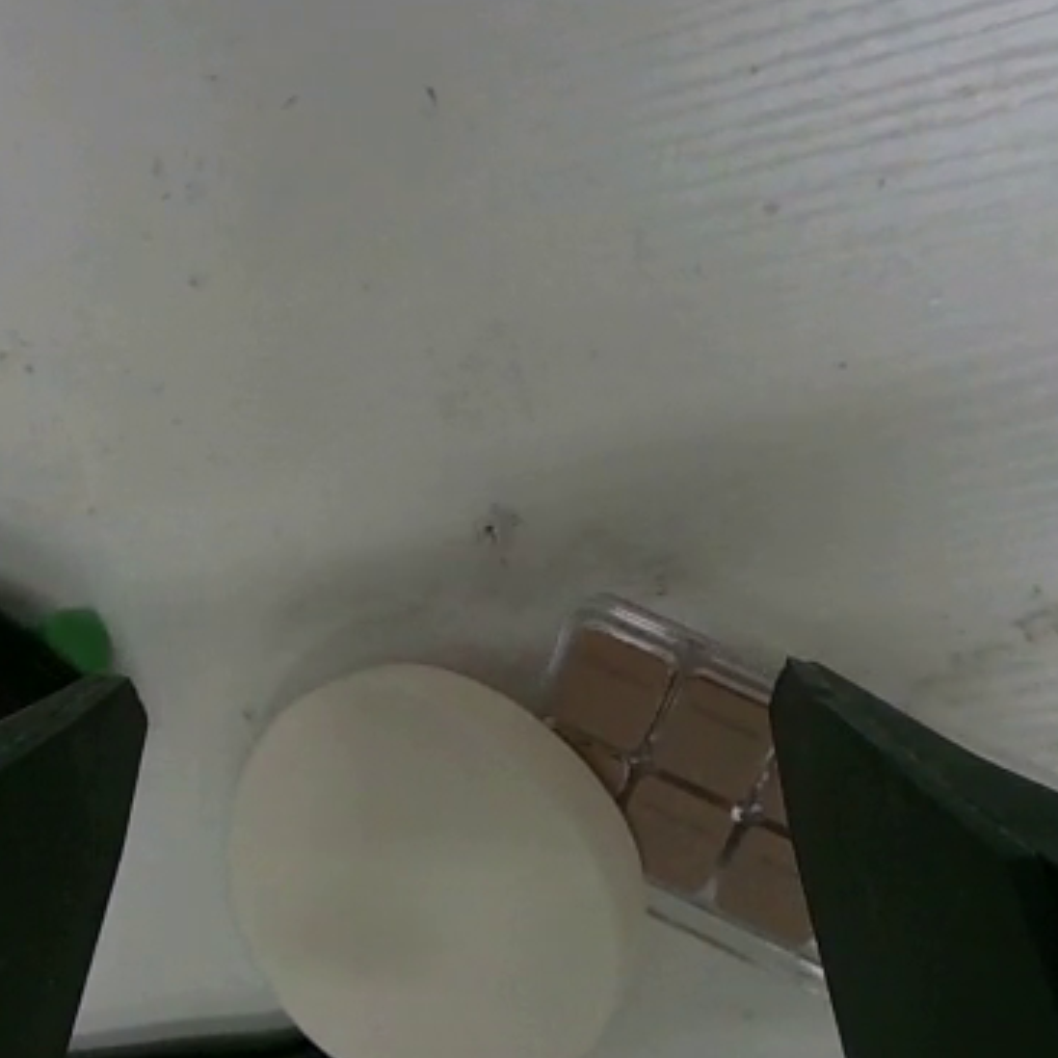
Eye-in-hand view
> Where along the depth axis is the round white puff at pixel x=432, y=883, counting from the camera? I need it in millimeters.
Close to 217 mm.
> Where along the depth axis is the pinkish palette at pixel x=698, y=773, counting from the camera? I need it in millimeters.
Close to 206 mm.
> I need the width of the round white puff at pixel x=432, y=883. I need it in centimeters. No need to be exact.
That'd be about 9 cm.
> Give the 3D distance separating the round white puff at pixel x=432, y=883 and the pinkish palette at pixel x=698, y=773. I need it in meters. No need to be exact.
Looks like 0.05 m.
